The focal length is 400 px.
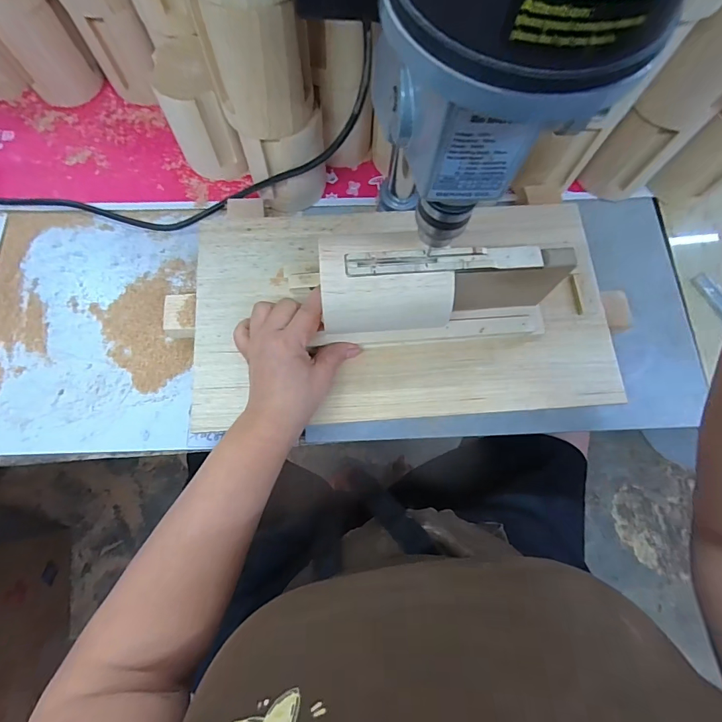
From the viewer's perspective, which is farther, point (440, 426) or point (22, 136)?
point (22, 136)

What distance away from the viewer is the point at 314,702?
0.15m

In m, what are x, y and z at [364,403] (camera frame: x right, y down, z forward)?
(0.003, 0.037, 0.358)

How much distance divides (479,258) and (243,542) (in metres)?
0.27

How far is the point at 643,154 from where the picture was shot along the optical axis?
1.301 ft

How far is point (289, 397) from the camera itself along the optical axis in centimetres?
30.3

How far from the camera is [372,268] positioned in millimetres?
298

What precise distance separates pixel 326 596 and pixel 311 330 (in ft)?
0.59

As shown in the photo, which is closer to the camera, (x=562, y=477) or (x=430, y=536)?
(x=430, y=536)

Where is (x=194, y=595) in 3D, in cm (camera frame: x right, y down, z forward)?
(-10.4, 14.6, 25.1)

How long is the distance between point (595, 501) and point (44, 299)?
3.932 feet

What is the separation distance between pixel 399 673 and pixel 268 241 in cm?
35.9

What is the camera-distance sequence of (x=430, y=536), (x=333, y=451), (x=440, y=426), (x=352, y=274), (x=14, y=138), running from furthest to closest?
(x=333, y=451), (x=14, y=138), (x=440, y=426), (x=430, y=536), (x=352, y=274)

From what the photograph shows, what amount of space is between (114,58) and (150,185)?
0.13m

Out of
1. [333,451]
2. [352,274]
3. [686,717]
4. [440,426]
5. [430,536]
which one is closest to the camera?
[686,717]

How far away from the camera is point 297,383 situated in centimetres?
30.6

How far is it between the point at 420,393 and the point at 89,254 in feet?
1.22

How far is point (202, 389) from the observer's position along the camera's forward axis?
355 mm

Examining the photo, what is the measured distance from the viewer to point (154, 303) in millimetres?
409

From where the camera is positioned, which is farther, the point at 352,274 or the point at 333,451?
the point at 333,451

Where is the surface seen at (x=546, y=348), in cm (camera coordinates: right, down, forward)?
(17.2, -1.1, 37.6)

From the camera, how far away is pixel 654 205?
459mm

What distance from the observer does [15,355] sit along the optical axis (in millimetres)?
389
